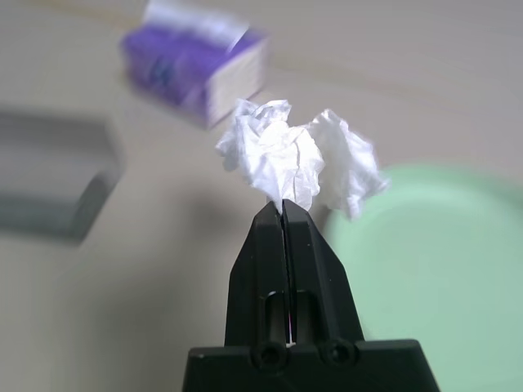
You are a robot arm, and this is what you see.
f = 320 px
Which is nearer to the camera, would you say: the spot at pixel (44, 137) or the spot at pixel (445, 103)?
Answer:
the spot at pixel (44, 137)
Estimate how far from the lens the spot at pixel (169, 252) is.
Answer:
0.228 m
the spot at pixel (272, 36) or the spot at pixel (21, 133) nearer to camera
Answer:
the spot at pixel (21, 133)
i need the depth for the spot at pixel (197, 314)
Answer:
0.199 m
